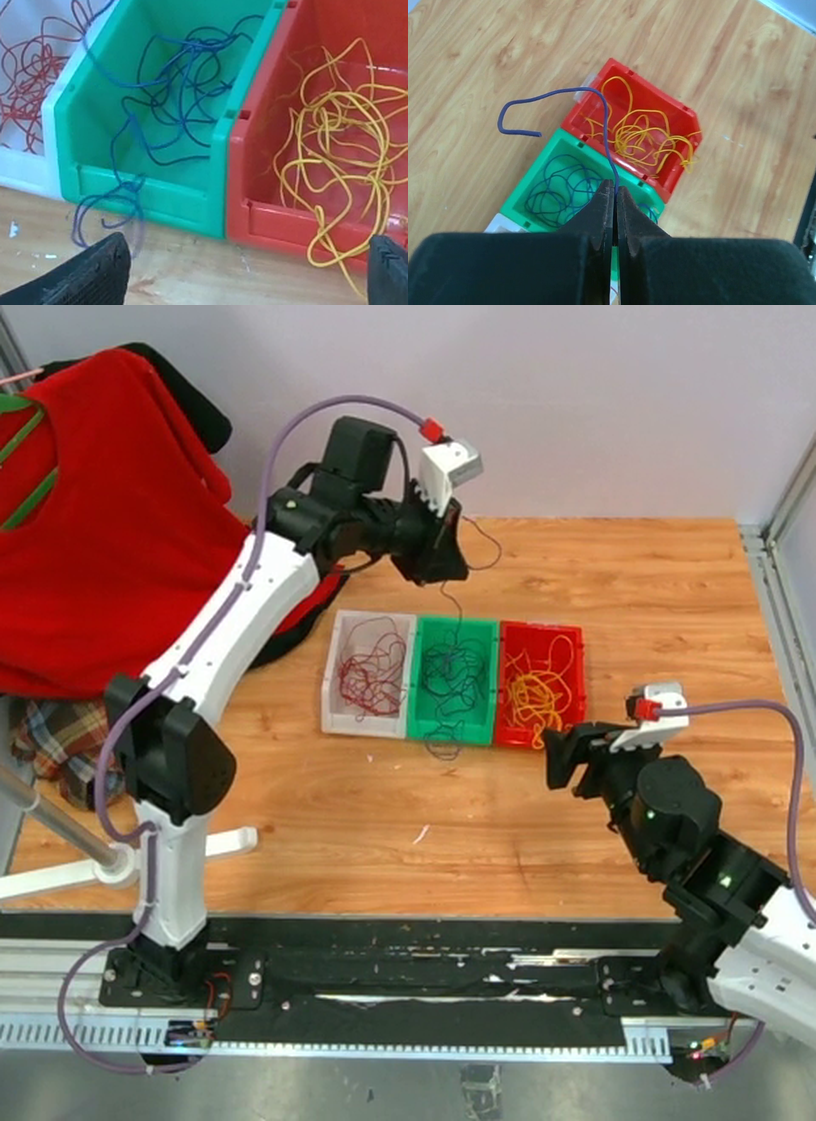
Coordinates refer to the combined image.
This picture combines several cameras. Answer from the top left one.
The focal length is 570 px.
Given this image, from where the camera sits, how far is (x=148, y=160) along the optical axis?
0.421 metres

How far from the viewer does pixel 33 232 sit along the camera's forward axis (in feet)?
1.387

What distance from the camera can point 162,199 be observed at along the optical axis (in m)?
0.355

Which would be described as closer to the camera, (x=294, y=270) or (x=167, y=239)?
(x=294, y=270)

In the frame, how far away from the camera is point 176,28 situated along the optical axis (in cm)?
46.0

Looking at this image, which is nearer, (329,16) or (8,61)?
(329,16)

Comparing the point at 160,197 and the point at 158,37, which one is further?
the point at 158,37

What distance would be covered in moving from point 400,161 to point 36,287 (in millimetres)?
281

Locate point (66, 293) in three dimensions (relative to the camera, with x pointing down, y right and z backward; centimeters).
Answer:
(2.6, -2.5, -10.5)

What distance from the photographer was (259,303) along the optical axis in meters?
0.342

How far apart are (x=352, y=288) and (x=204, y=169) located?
0.135 metres

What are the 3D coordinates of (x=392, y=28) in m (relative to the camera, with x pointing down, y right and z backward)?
(-0.084, 0.127, -0.369)

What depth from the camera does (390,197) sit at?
0.313m

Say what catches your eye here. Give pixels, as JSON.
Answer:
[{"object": "red bin", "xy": [350, 114]}]

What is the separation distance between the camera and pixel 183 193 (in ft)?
1.138

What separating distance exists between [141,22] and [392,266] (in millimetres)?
338

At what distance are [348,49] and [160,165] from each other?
0.521ft

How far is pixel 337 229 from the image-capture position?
0.303 m
